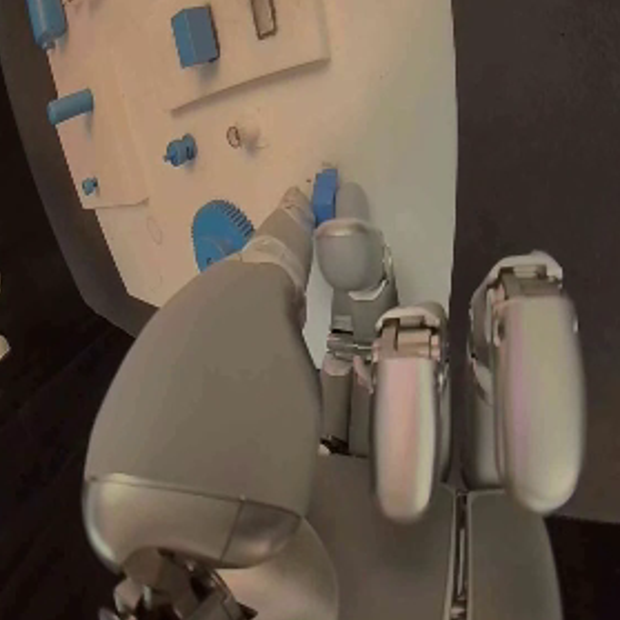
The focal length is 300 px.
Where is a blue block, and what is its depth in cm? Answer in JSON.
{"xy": [192, 30], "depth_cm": 12.3}
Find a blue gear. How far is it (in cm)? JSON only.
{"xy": [218, 230], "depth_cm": 19.7}
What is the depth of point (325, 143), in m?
0.145
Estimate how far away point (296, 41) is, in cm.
11.9
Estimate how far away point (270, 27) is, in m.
0.121
